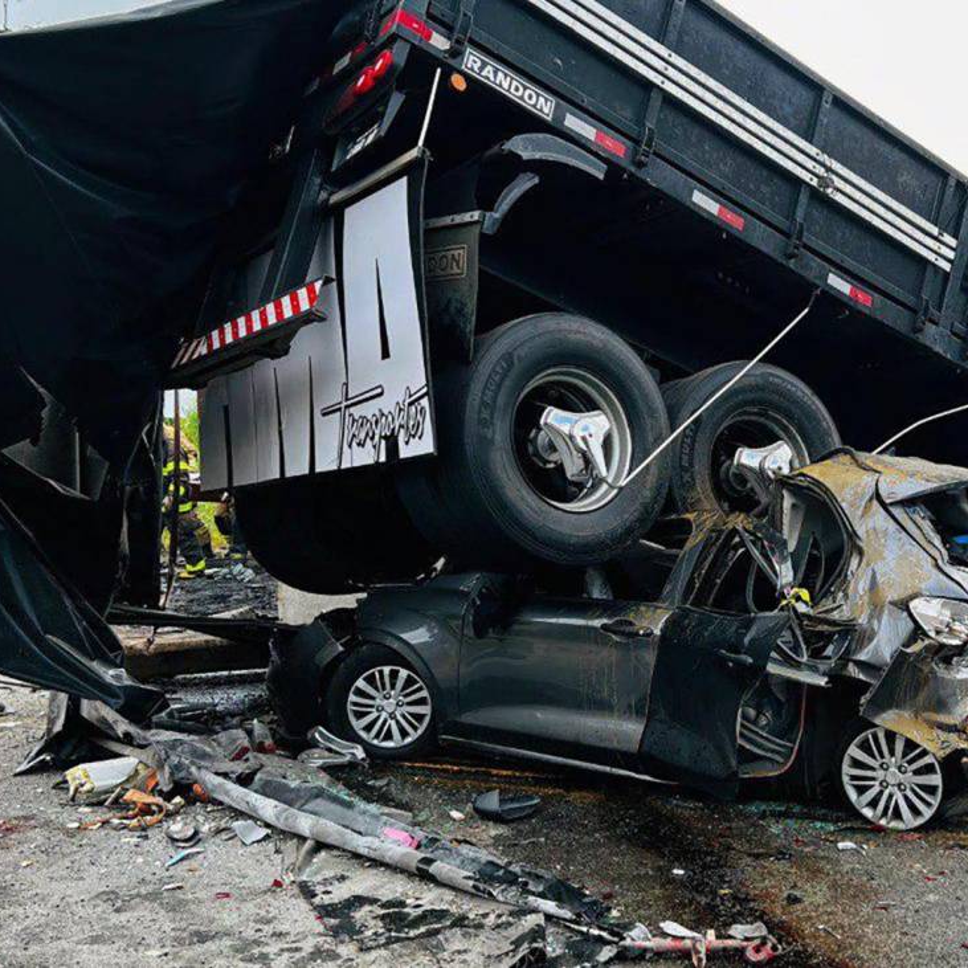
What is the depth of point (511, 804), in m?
4.602
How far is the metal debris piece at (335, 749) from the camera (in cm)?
543.8
